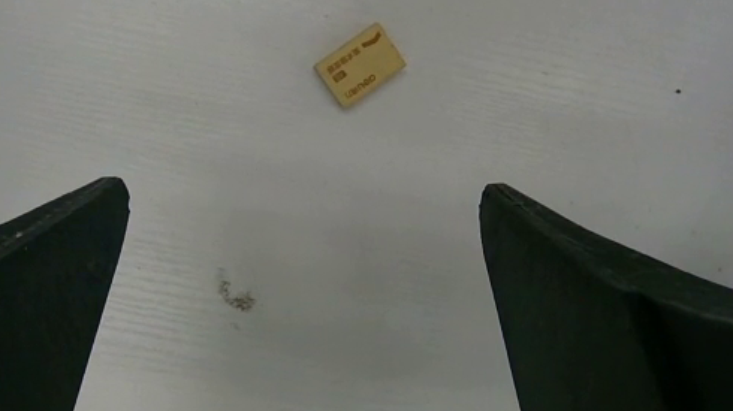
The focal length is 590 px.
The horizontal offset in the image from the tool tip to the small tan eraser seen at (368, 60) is 2.4 centimeters to the right.
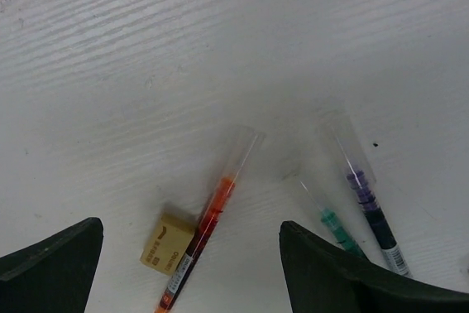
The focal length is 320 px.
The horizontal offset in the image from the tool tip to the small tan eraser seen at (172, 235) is 1.1 centimeters to the left.
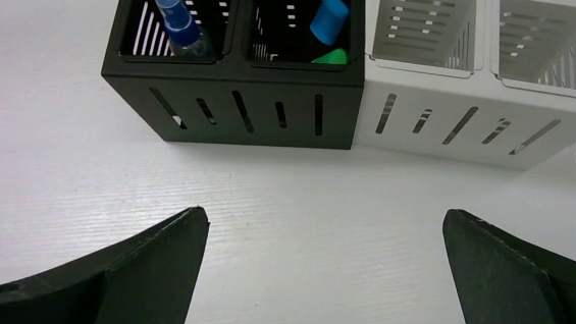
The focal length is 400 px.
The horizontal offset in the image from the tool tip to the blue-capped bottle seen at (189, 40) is 10.2 centimeters to the left.
